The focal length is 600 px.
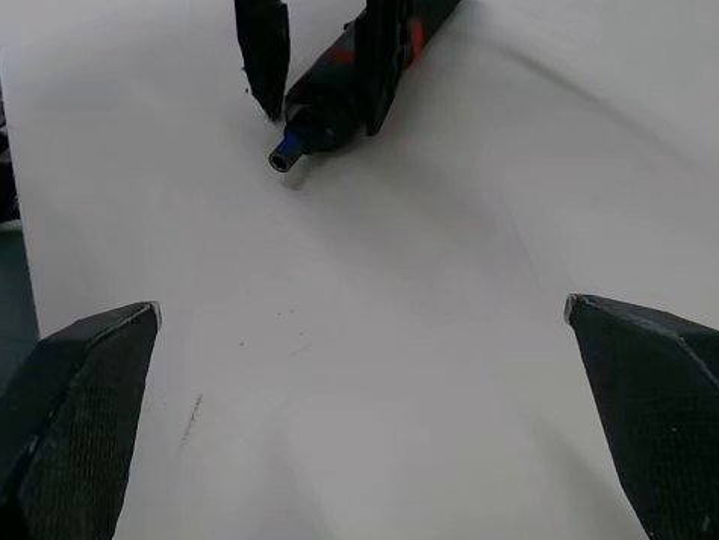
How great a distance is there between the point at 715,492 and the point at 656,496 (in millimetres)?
12

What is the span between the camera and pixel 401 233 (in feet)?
0.724

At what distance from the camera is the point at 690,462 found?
74 mm

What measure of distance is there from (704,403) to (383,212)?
16.3 cm

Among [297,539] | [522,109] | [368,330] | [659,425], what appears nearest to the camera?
[659,425]

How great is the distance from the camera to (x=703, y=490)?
2.83 inches

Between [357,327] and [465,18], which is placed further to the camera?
[465,18]

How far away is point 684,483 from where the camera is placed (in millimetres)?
75

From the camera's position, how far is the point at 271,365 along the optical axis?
189 millimetres

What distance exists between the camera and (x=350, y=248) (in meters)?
0.218

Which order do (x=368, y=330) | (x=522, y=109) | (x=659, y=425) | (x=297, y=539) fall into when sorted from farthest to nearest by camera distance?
(x=522, y=109) > (x=368, y=330) > (x=297, y=539) > (x=659, y=425)

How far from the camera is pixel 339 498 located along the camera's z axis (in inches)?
6.24

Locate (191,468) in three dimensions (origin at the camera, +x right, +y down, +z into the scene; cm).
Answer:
(-4.8, 5.6, 16.7)

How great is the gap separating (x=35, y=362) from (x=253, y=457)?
0.357ft

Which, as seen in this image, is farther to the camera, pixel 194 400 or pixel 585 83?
pixel 585 83

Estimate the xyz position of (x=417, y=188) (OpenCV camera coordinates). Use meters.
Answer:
(0.022, -0.032, 0.235)

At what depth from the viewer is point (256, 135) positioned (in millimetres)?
263

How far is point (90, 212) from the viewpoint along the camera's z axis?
0.241m

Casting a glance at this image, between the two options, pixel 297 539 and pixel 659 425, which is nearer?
pixel 659 425

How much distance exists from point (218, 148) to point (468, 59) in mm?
125

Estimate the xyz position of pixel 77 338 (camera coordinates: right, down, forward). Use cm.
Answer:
(-3.6, 0.9, 7.5)

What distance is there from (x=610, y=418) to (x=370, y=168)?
0.167 metres

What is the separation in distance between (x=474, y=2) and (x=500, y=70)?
0.065m
